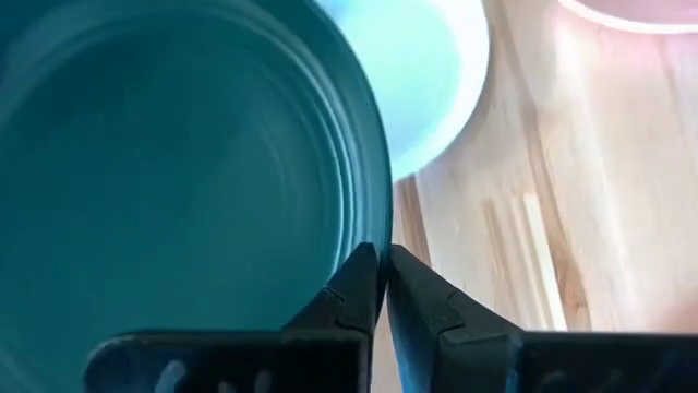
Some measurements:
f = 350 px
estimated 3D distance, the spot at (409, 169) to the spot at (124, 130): 202 mm
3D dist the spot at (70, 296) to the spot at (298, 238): 102 mm
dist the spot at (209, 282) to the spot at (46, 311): 71 mm
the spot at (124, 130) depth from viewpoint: 149 mm
